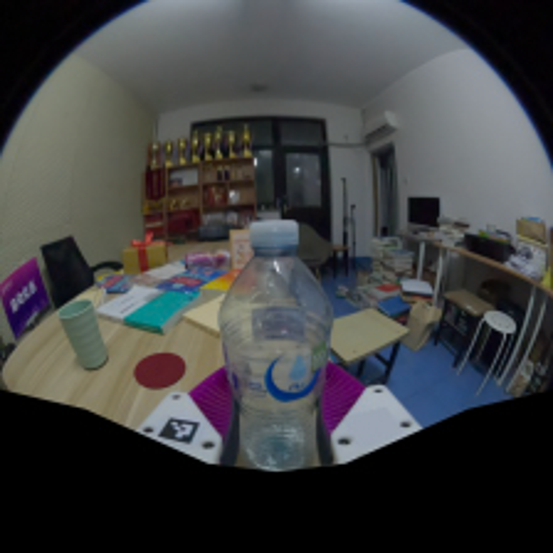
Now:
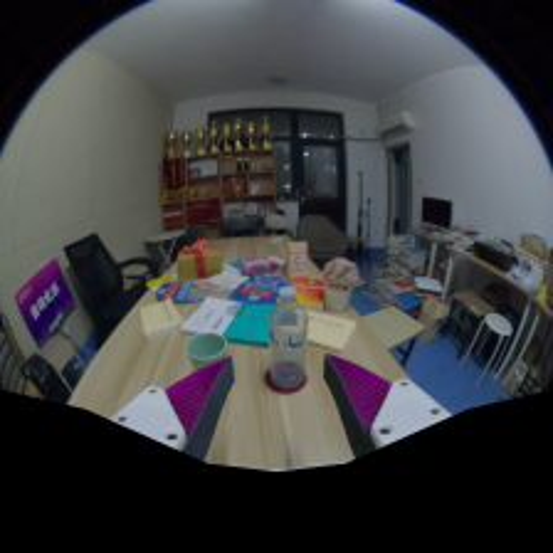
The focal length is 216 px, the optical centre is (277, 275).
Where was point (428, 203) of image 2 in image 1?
[414, 203]
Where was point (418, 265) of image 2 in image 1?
[405, 267]
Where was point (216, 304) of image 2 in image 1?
[139, 292]
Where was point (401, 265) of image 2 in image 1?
[386, 269]
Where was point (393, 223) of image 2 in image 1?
[381, 230]
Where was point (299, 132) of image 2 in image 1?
[281, 140]
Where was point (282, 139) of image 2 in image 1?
[264, 148]
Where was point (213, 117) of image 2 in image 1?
[196, 127]
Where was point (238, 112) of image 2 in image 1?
[220, 122]
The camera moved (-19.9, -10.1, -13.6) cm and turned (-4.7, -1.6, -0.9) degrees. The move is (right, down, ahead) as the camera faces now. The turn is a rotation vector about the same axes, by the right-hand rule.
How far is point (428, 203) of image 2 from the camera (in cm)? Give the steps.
In image 1: (414, 203)
Lens distortion: too large to triangulate
Depth by eye ≈ 218.1 cm
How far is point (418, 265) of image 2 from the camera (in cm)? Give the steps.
In image 1: (405, 267)
Lens distortion: too large to triangulate
Depth by eye ≈ 201.4 cm
